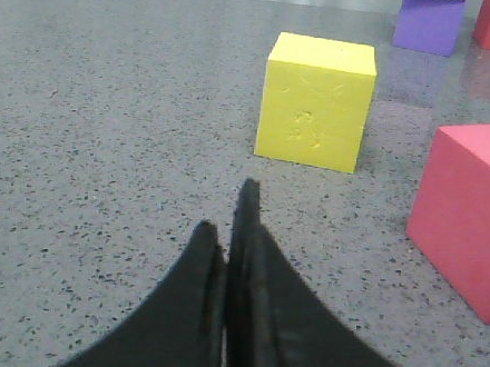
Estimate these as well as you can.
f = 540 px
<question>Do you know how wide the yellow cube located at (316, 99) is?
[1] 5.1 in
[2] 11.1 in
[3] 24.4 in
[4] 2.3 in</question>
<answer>4</answer>
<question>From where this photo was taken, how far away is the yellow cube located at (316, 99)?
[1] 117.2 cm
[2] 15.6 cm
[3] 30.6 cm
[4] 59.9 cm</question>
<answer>3</answer>
